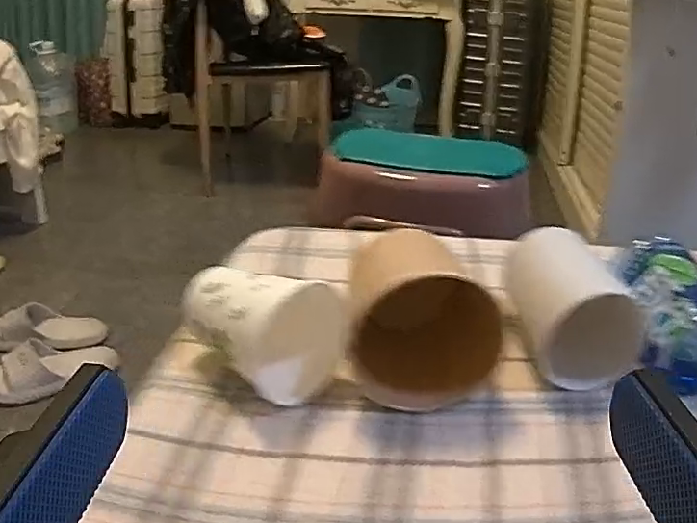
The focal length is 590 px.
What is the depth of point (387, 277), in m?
0.304
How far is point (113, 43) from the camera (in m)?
2.629
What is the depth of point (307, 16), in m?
2.532
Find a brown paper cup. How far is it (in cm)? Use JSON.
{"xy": [424, 324], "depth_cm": 37.4}
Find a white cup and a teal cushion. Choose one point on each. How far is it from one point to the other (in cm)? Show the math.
White cup: pixel (279, 332), depth ≈ 30.2 cm
Teal cushion: pixel (477, 158), depth ≈ 91.3 cm
Offset across the image ≈ 25.6 cm
Depth offset = 91.3 − 30.2 = 61.1 cm
Distance = √(offset across the image² + depth offset²) = √(25.6² + 61.1²) = 66.2 cm
